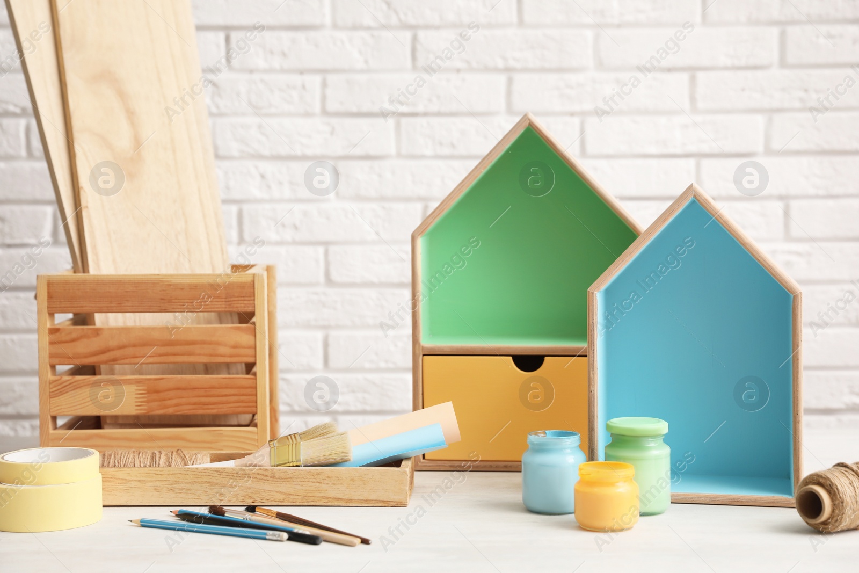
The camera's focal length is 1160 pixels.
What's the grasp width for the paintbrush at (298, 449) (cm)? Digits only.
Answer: 3.8
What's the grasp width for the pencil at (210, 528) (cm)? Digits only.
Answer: 0.7
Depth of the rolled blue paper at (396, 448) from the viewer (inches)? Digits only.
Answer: 53.4
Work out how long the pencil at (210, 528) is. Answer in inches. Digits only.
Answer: 6.6
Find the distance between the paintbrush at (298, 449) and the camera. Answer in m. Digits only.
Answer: 1.329
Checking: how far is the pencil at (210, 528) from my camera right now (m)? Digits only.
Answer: 1.224
